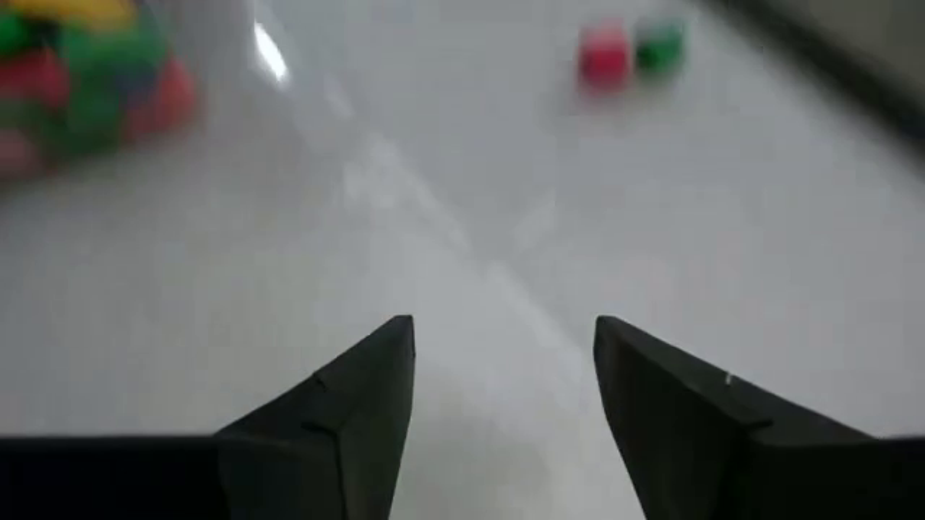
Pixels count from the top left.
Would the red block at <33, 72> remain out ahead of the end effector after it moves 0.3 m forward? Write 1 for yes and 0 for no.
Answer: 0
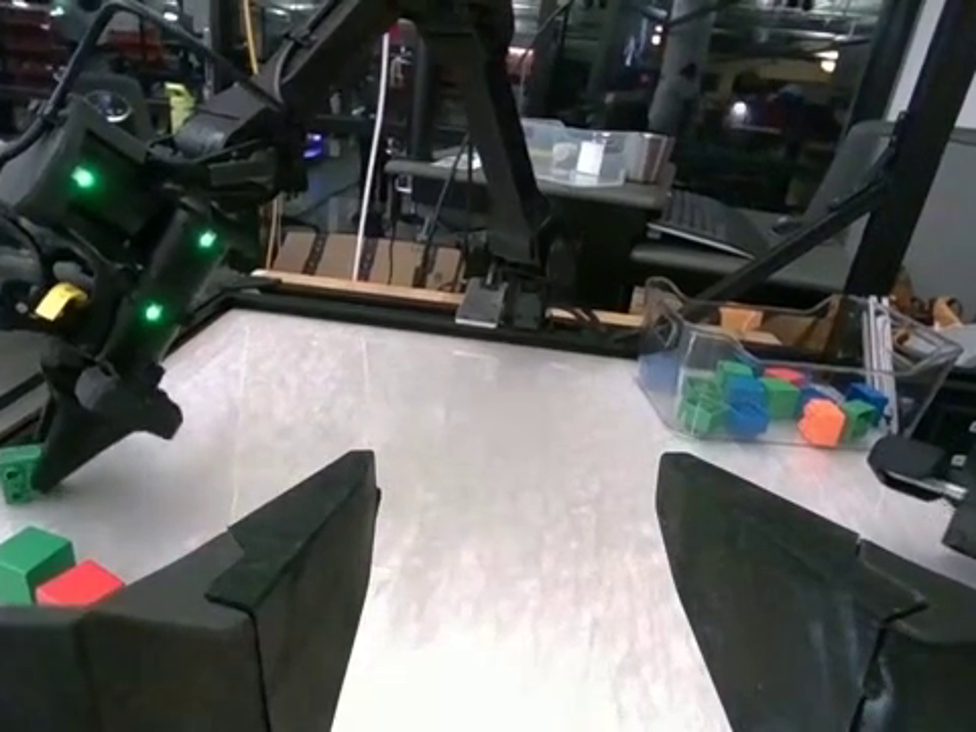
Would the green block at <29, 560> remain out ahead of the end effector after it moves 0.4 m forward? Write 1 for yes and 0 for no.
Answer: 0
